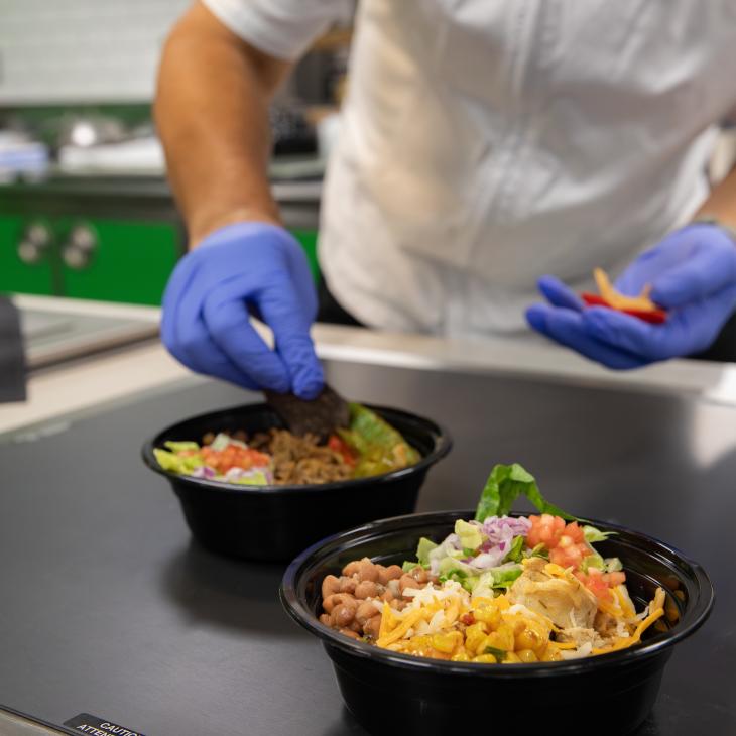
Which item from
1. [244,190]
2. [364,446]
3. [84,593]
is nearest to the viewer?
[84,593]

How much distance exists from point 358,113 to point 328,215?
20 centimetres

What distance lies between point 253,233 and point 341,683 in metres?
0.72

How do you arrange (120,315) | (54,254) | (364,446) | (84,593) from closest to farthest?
(84,593) < (364,446) < (120,315) < (54,254)

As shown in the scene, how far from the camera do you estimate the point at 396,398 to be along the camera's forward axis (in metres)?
1.44

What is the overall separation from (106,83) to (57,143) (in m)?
0.47

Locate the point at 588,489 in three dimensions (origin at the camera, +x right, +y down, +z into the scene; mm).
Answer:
(229, 126, 1121)

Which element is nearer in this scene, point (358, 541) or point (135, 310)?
point (358, 541)

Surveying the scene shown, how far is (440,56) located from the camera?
159 centimetres

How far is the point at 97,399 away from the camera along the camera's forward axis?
1.49 metres

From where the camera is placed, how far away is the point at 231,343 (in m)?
1.18

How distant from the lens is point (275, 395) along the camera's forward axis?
1161mm

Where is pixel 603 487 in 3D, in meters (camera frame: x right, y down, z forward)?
(0.25, 0.12, 1.13)

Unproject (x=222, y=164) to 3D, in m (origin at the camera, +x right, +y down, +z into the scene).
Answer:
(-0.21, -0.29, 1.52)

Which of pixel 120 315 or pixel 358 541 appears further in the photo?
pixel 120 315

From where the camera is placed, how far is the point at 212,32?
5.54 feet

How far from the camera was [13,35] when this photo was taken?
4824mm

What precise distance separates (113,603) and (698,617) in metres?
0.48

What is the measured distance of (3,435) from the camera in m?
1.34

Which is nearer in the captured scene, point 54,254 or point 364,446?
point 364,446

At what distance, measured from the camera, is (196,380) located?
1.57m

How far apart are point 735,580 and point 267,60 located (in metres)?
1.21

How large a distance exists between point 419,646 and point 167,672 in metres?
0.22
